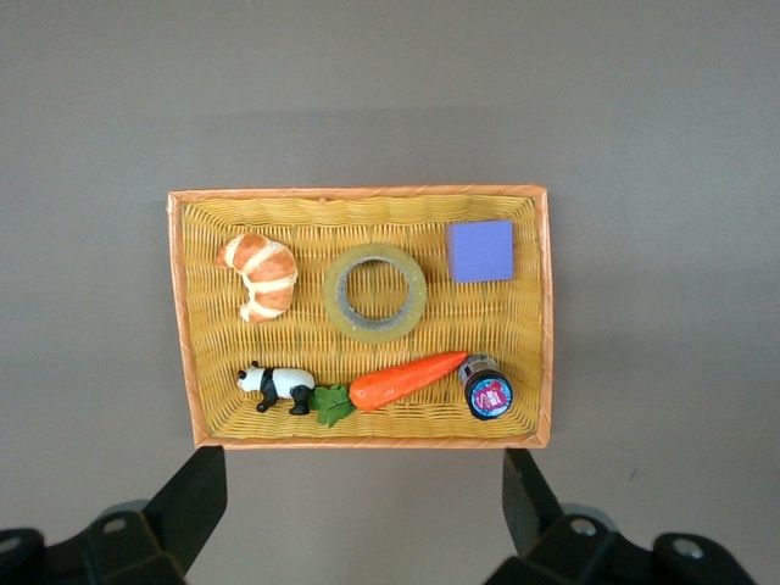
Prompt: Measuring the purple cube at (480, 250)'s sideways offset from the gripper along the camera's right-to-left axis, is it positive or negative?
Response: Negative.

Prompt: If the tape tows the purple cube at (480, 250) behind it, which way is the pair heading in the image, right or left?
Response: Left.

